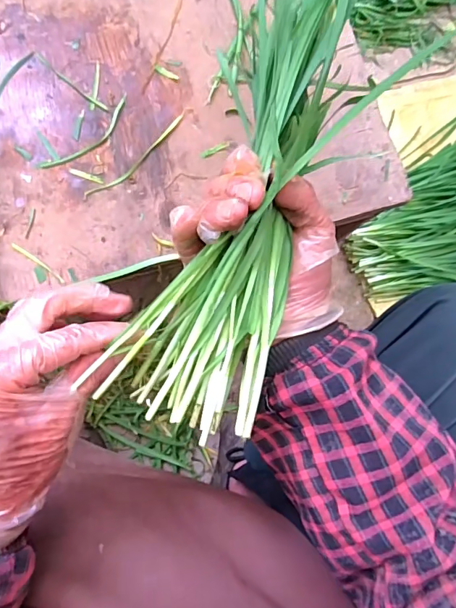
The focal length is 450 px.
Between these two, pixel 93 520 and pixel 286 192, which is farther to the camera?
pixel 93 520

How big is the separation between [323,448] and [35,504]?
0.582 ft

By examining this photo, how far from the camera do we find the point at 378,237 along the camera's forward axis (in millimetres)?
754

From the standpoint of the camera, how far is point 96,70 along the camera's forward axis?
499 mm

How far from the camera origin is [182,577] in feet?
1.04

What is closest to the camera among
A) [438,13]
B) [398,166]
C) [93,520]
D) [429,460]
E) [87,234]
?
[429,460]

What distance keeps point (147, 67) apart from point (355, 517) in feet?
1.59

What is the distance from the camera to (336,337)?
12.41 inches

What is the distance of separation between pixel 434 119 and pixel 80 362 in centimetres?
82.3

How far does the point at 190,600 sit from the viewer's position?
30.7cm

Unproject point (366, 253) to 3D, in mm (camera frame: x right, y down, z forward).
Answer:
(222, -81, 755)

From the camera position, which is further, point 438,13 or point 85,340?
point 438,13

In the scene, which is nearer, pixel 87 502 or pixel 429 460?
pixel 429 460

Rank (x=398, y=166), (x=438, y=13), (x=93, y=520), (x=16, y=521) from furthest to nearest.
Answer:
(x=438, y=13)
(x=398, y=166)
(x=93, y=520)
(x=16, y=521)

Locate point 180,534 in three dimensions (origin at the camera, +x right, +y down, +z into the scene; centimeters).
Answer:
(-3.7, 17.8, 34.6)

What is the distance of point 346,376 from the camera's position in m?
0.29

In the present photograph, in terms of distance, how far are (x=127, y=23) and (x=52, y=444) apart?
47.9 centimetres

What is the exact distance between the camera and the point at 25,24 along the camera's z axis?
0.49 meters

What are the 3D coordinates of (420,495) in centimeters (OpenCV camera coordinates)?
(11.8, 11.8, 28.8)

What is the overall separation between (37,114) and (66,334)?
0.35 metres

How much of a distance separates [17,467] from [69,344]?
0.226 feet

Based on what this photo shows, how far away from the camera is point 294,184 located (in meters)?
0.27

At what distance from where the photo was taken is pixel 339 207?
1.659ft
